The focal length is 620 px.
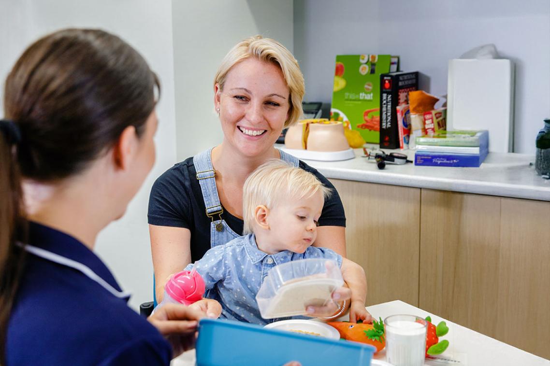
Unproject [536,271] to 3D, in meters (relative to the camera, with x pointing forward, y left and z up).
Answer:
(2.08, -0.88, -0.30)

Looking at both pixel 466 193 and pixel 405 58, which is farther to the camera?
pixel 405 58

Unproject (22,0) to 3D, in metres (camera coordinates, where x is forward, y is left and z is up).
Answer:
(3.02, 1.23, 0.89)

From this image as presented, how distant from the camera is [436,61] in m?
2.79

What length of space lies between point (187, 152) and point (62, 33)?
6.29ft

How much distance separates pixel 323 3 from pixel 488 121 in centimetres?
107

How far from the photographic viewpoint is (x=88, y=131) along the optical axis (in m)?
0.75

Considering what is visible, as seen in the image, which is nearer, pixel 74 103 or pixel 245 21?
pixel 74 103

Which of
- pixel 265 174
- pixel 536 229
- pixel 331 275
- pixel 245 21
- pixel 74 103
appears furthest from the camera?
pixel 245 21

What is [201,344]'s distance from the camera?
87cm

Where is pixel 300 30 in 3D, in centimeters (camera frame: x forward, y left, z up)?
(325, -14, 80)

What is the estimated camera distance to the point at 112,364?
2.32 feet

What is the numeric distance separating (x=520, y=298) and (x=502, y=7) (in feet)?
3.98

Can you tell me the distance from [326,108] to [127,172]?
2440 mm

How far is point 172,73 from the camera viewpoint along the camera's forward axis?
2.60m

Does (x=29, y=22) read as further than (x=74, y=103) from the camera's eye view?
Yes

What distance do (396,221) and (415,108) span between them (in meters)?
0.60

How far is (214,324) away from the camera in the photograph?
869 mm

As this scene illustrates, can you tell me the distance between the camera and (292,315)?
119 centimetres

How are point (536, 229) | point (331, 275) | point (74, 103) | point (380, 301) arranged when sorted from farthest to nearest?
1. point (380, 301)
2. point (536, 229)
3. point (331, 275)
4. point (74, 103)

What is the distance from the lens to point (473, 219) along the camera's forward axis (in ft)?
7.16

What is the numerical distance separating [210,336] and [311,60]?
252 centimetres

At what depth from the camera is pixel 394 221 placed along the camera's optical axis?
2.36 m
